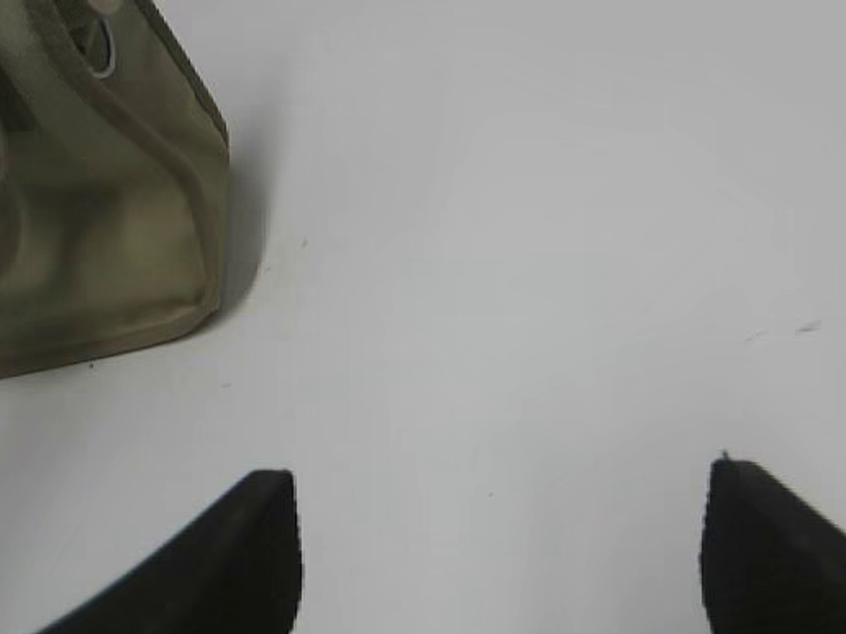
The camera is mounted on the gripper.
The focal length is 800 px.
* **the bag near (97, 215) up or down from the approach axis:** down
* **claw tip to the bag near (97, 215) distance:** 38.0 cm
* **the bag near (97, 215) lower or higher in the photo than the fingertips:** higher
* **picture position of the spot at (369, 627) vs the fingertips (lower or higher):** lower
